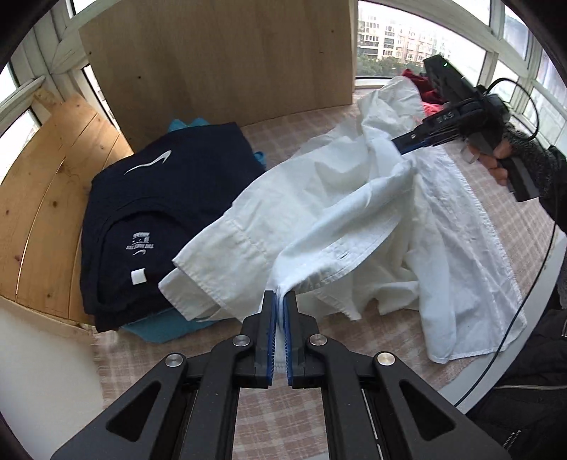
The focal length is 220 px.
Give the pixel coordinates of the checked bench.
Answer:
(291, 418)

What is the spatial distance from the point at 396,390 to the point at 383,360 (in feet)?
0.04

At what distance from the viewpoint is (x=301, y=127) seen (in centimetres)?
46.8

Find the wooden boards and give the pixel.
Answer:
(46, 212)

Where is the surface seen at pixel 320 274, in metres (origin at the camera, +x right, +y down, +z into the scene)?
(0.021, 0.020, 0.119)

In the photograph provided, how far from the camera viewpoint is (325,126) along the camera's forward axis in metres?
0.47

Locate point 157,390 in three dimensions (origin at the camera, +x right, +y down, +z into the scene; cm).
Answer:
(-3.7, 4.5, 4.5)

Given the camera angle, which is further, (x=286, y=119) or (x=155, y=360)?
(x=286, y=119)

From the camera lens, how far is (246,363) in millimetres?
61

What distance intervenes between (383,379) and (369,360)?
0.01m

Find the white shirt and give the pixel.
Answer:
(354, 219)

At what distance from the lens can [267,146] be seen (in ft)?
1.43

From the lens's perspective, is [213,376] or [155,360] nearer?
[213,376]

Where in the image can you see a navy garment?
(160, 212)

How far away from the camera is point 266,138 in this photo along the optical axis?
0.45 m

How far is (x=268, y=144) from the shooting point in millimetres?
439

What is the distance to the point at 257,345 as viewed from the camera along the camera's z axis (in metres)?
0.07

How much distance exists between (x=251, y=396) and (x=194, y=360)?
0.827 ft

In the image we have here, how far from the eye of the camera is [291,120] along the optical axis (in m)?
0.48
